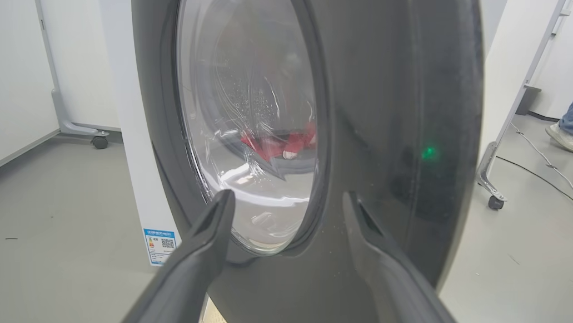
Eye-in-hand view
Question: distance camera pixel (115, 15)
A) 39 cm B) 11 cm C) 21 cm
Answer: A

Question: Which sits closer to the camera, pixel (566, 182) or pixel (134, 94), in this frame?
A) pixel (566, 182) B) pixel (134, 94)
Answer: B

Question: What distance is there between pixel (0, 322) and pixel (134, 94)?
A) 51 cm B) 31 cm
Answer: A

Question: How far is pixel (141, 213) from pixel (566, 182)?
A) 98 cm B) 183 cm
Answer: B

